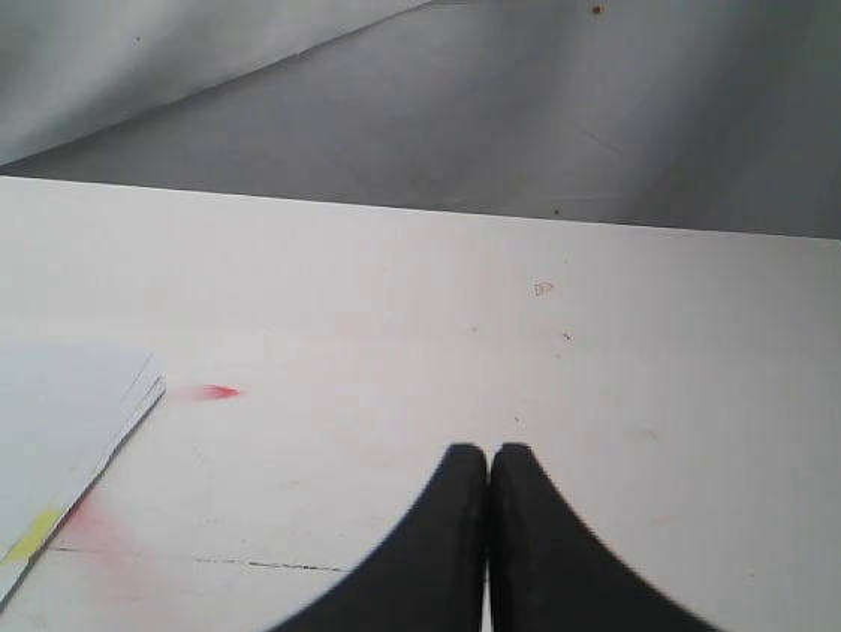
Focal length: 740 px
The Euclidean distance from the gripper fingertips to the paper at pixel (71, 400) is 371mm.
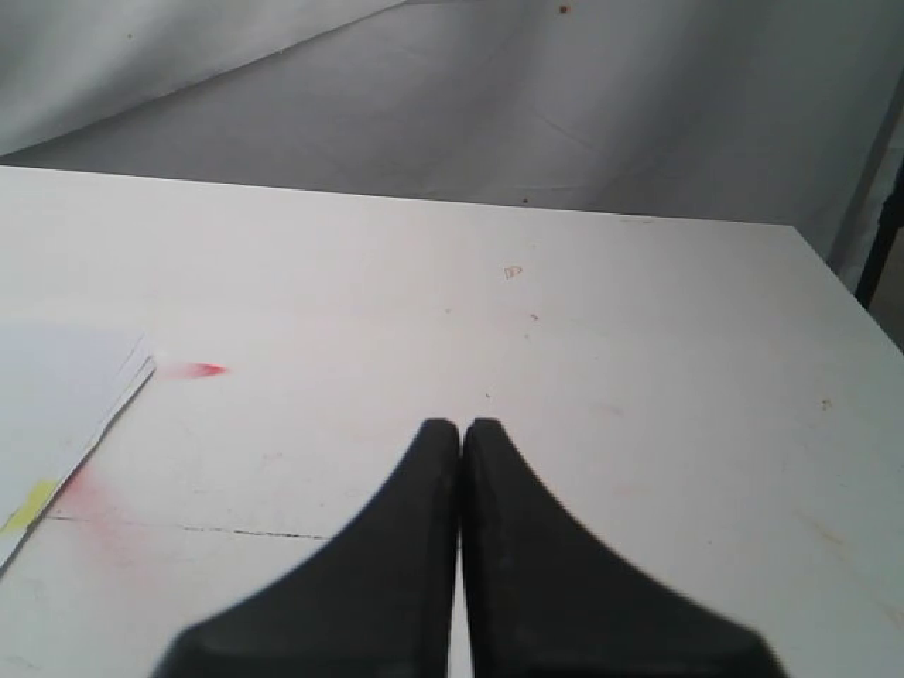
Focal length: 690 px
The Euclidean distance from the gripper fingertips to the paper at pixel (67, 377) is 371mm.
